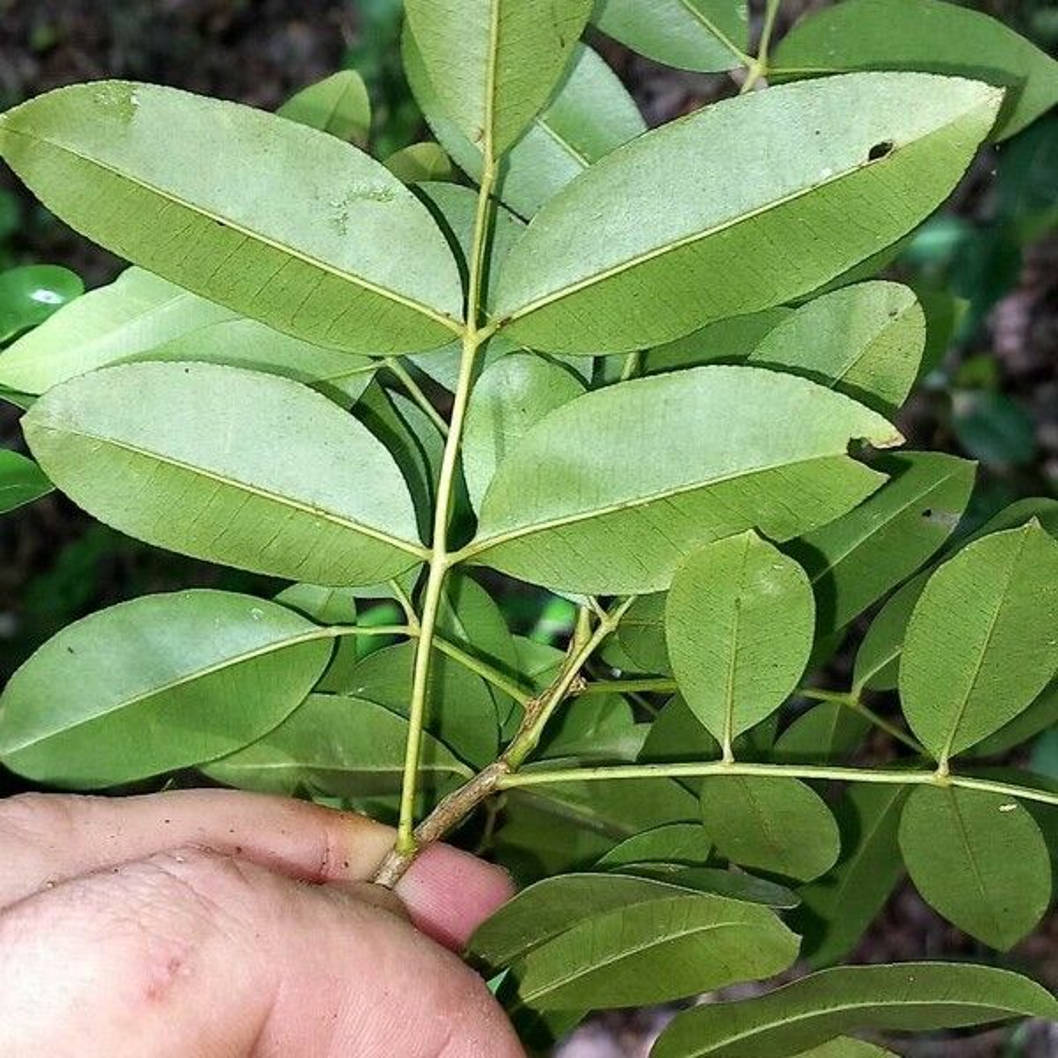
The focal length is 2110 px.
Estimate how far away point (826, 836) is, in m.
0.33
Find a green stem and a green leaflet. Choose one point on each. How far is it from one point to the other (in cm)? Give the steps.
Green stem: at (439, 521), depth ≈ 32.7 cm
Green leaflet: at (737, 212), depth ≈ 30.2 cm
Difference across the image ≈ 6.2 cm
Depth difference = 32.7 - 30.2 = 2.5 cm
Total distance = √(difference across the image² + depth difference²) = √(6.2² + 2.5²) = 6.7 cm
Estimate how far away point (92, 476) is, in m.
0.32
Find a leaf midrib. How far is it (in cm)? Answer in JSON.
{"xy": [709, 230], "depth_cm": 30.3}
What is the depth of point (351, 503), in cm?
32.4
